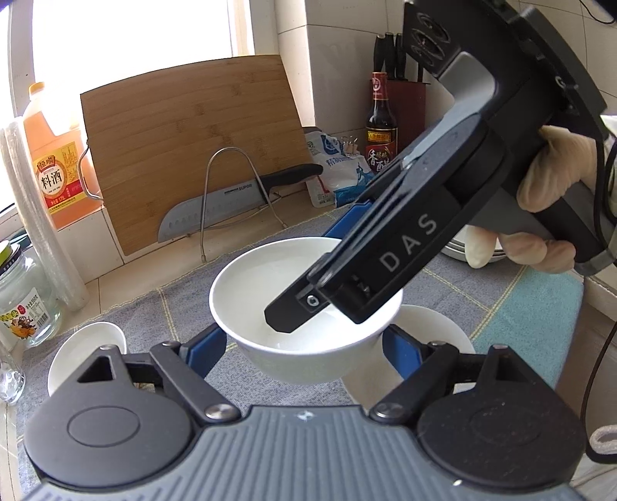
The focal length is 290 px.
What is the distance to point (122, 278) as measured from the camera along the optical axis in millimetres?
396

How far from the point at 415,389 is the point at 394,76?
69.1 centimetres

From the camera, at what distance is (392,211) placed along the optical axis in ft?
0.260

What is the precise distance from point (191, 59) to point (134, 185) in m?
0.370

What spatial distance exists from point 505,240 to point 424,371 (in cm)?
8.7

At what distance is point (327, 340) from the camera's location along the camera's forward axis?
0.170 meters

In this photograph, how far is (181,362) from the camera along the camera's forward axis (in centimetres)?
8.6

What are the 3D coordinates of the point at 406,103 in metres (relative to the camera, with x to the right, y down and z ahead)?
(0.216, -0.334, 0.522)

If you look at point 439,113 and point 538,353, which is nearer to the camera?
point 538,353

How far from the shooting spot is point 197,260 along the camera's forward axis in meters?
0.418

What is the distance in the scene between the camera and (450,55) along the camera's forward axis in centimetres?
9.1

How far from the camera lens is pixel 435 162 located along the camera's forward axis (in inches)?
3.18

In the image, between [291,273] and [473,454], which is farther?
[291,273]

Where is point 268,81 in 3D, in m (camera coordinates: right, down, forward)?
(-0.063, -0.310, 0.430)

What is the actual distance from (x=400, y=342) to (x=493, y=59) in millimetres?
123

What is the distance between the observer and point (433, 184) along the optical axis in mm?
72

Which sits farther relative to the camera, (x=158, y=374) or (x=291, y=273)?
(x=291, y=273)

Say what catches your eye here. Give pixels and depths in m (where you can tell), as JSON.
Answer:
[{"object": "orange cooking-wine jug", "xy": [50, 162]}, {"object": "bamboo cutting board", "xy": [192, 146], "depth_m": 0.378}, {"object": "knife", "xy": [216, 208], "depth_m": 0.410}]
